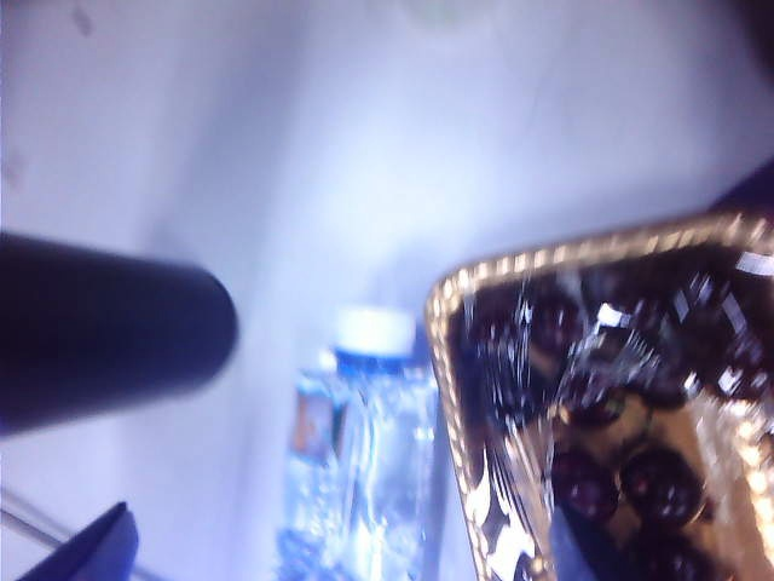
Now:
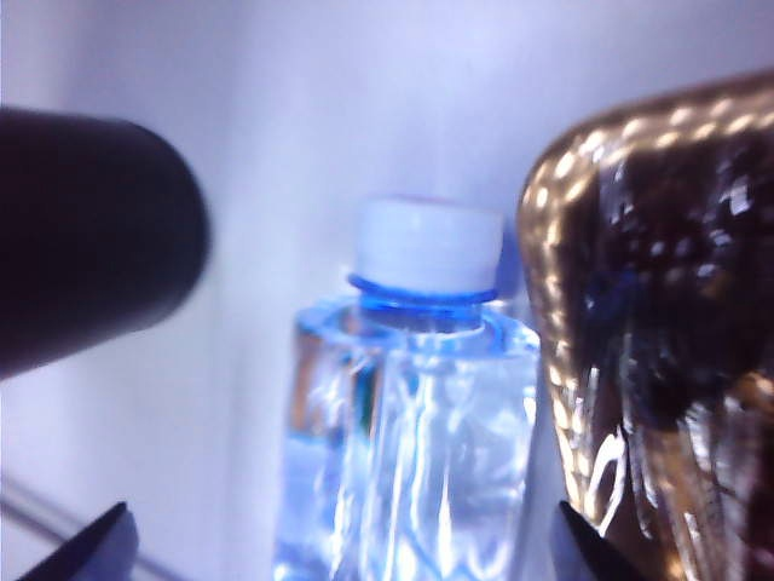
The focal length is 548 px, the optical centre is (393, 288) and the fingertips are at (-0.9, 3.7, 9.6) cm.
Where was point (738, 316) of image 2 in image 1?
[542, 371]
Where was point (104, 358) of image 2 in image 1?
[152, 419]
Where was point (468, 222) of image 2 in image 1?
[397, 318]
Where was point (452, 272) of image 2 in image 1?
[387, 344]
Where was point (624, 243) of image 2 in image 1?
[480, 333]
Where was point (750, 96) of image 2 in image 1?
[537, 258]
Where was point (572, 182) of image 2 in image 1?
[451, 299]
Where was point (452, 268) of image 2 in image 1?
[387, 341]
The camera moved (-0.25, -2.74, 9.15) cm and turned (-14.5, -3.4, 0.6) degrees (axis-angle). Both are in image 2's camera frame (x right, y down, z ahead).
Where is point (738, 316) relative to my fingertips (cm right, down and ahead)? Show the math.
In image 1: (542, 371)
Lens distortion: small
Without the rotation = (542, 371) rotated by (14.5, 3.4, -0.6) degrees = (577, 230)
Shift in x = 577 - 738 = -161 px
Pixels from centre = 577 - 393 = 184 px
Depth = (focal length * move right - pixels from centre * move ahead) / shift = (548 * (-0.25) - 184 * 9.15) / (-161) = (-137 - 1683.6) / (-161) = -1820.6 / (-161) = 11.3 cm
Right of the camera = (x - centre x) * depth / focal length = (738 - 393) * 11.3 / 548 = 7.1 cm
Down from the camera = (y - centre y) * depth / focal length = (316 - 288) * 11.3 / 548 = 0.6 cm
Offset = (right, down, depth) - fingertips = (7.1, 0.6, 11.3) - (-0.9, 3.7, 9.6) = (8.0, -3.1, 1.7) cm
Between the fingers? no
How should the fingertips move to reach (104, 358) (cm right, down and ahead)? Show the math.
In image 1: (152, 419)
Lens distortion: small
Without the rotation = (152, 419) rotated by (14.5, 3.4, -0.6) degrees = (197, 279)
Shift in x = 197 - 104 = 93 px
Pixels from centre = 197 - 393 = -196 px
Depth = (focal length * move right - pixels from centre * move ahead) / shift = (548 * (-0.25) - (-196) * 9.15) / 93 = (-137 - (-1793.4)) / 93 = 1656.4 / 93 = 17.8 cm
Right of the camera = (x - centre x) * depth / focal length = (104 - 393) * 17.8 / 548 = -9.4 cm
Down from the camera = (y - centre y) * depth / focal length = (358 - 288) * 17.8 / 548 = 2.3 cm
Offset = (right, down, depth) - fingertips = (-9.4, 2.3, 17.8) - (-0.9, 3.7, 9.6) = (-8.5, -1.4, 8.2) cm
Between the fingers? no
